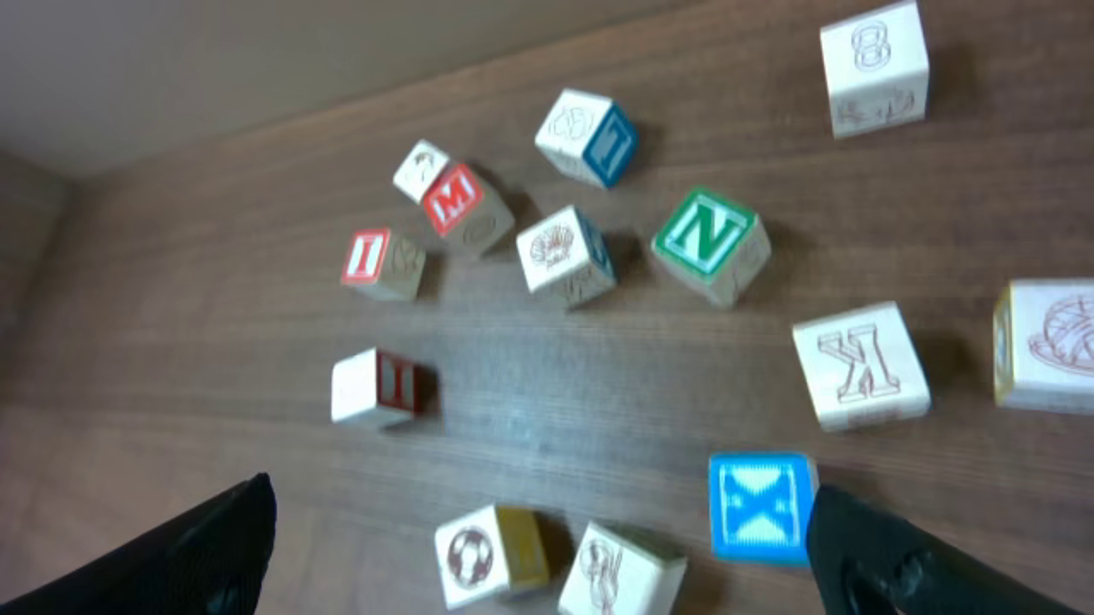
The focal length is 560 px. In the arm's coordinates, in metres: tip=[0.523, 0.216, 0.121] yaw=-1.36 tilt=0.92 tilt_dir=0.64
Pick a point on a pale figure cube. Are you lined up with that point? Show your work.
Pale figure cube: at (857, 351)
Going straight down, the gripper lands at: (711, 521)
Error right in the picture ≈ 0.056 m
Error up in the picture ≈ 0.046 m
Picture right, in the arm's axes = (cos(yaw), sin(yaw)) = (cos(-1.36), sin(-1.36)) = (0.209, -0.978)
Picture up, in the arm's axes = (-sin(yaw), cos(yaw)) = (0.978, 0.209)
Move = error right · picture right + error up · picture up = 0.056 · (0.209, -0.978) + 0.046 · (0.978, 0.209) = (0.057, -0.045) m
Target = tip + move = (0.523, 0.216) + (0.057, -0.045) = (0.580, 0.171) m
Distance to move = √(0.057² + (-0.045)²) = 0.073 m
Lined up (within 0.02 m)? 0.073 ≥ 0.02, so no
